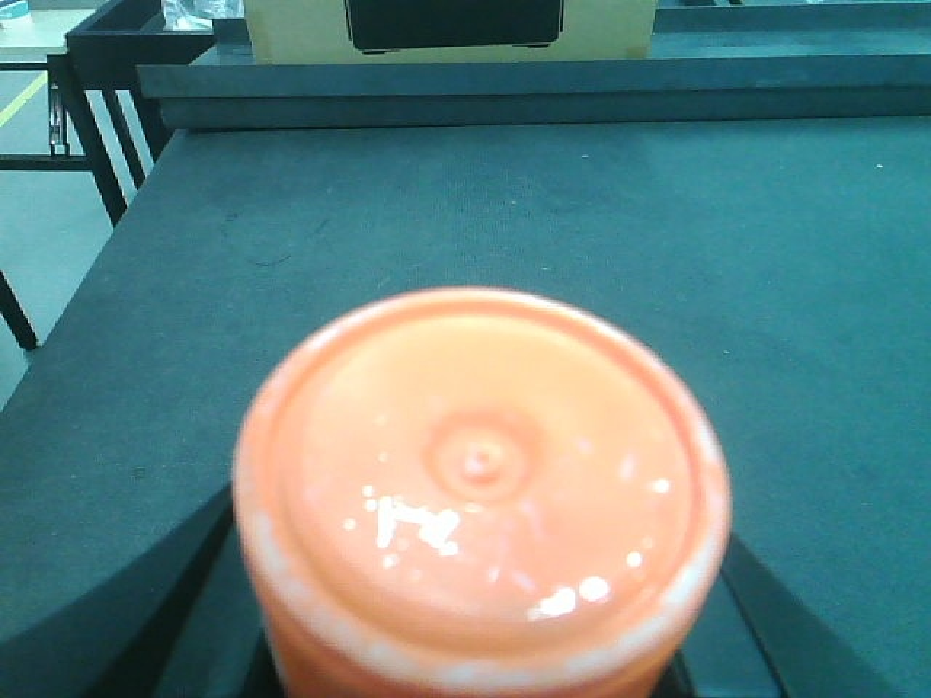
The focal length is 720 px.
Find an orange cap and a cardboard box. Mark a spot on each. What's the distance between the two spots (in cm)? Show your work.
Orange cap: at (483, 500), depth ~ 8.0 cm
Cardboard box: at (296, 32), depth ~ 82.4 cm
Gap across the image ~ 39.3 cm
Depth gap = 82.4 - 8.0 = 74.4 cm
Total distance = sqrt(gap across the image**2 + depth gap**2) = sqrt(39.3**2 + 74.4**2) = 84.1 cm
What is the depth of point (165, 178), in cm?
83.5
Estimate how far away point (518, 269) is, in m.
0.670
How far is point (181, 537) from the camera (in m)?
0.094
